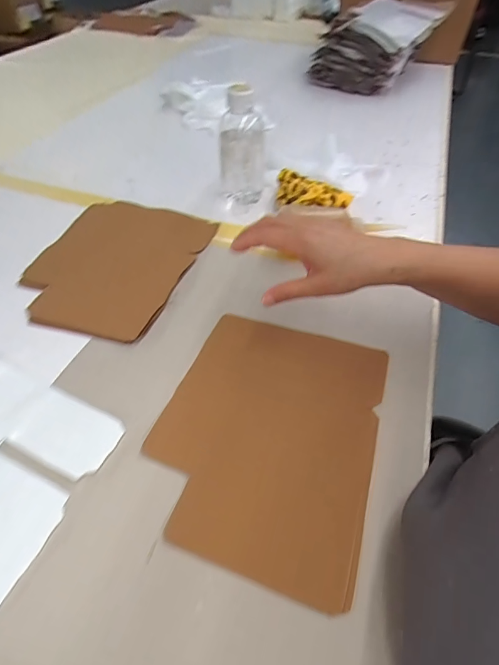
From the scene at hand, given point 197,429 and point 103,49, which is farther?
point 103,49

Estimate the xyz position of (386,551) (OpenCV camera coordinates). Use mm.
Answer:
(101, 162, 276)

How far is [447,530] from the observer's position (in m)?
0.22

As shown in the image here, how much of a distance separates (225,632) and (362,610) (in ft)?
0.31

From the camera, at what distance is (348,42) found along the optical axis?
89.7 centimetres

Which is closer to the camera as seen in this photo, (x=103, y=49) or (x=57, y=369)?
(x=57, y=369)

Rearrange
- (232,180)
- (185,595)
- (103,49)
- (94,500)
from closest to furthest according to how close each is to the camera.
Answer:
(185,595), (94,500), (232,180), (103,49)

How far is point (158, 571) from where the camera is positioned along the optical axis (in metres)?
0.28

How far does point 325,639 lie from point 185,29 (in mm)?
1702

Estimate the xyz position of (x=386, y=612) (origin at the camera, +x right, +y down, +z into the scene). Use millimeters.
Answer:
(91, 186, 249)

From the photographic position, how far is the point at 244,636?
253mm

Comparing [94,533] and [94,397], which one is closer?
[94,533]

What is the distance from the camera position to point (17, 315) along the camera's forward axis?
1.487 feet

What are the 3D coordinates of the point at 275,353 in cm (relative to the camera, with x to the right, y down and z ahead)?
(2.9, 2.3, 41.4)

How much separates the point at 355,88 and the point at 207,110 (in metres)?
0.40

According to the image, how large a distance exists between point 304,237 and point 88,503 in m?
0.30

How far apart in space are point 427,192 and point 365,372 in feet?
1.34

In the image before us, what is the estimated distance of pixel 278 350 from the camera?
41.7cm

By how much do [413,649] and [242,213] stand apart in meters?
0.55

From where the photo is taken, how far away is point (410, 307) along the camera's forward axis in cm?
42.7

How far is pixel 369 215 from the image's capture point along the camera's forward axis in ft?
1.94

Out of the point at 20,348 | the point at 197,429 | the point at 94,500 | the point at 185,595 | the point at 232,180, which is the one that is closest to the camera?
the point at 185,595

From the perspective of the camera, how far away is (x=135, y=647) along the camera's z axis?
251mm
